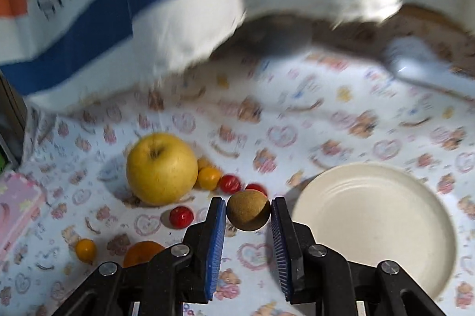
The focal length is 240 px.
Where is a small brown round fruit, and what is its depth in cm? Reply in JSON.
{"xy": [246, 207], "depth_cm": 11.9}
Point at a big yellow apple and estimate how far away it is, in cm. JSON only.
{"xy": [161, 168], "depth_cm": 24.0}
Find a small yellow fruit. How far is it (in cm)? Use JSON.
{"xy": [85, 248], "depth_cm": 20.2}
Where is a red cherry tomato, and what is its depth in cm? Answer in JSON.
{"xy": [181, 216], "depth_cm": 24.6}
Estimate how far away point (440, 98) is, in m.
0.197
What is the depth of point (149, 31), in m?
0.139
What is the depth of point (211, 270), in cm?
7.4
